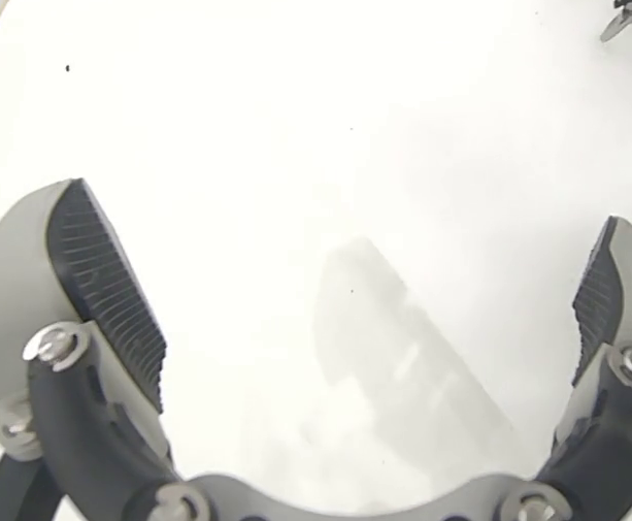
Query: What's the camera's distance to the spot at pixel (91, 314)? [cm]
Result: Close to 9.1 cm.
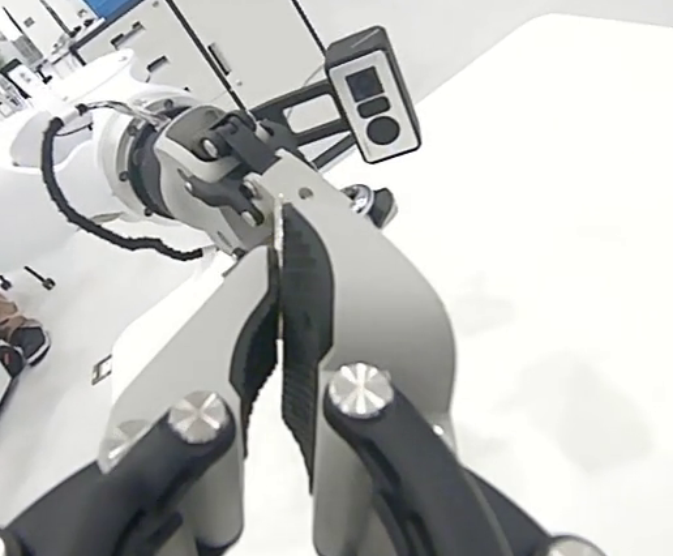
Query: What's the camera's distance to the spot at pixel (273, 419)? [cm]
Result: Close to 44.6 cm.
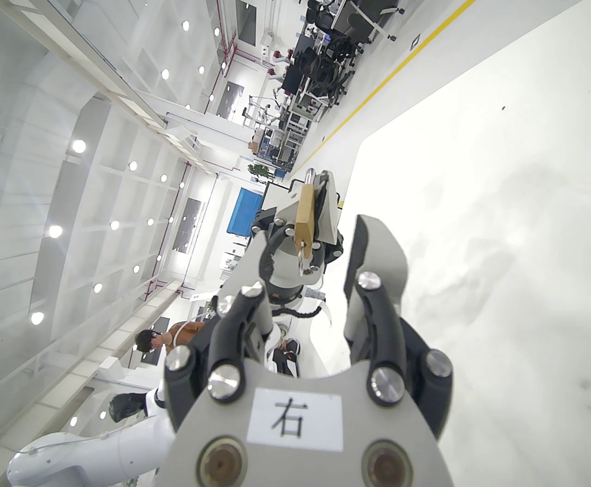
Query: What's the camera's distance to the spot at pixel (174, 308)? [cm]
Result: Close to 570.4 cm.
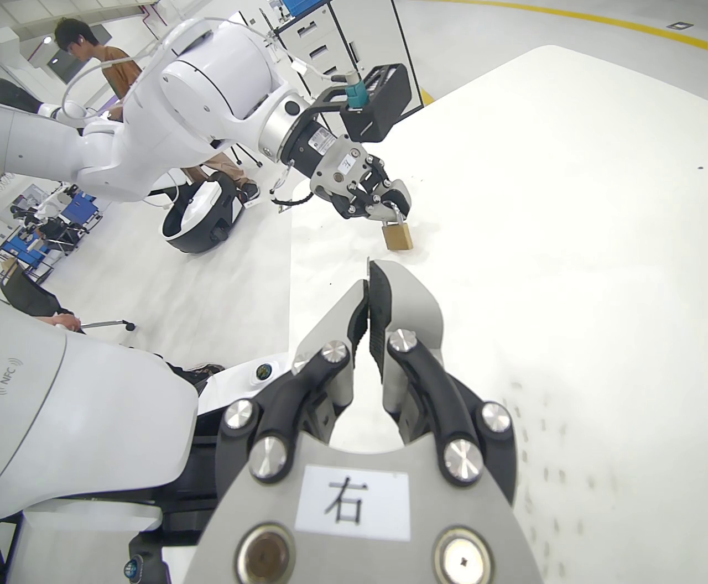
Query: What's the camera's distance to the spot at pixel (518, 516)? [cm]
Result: Close to 16.3 cm.
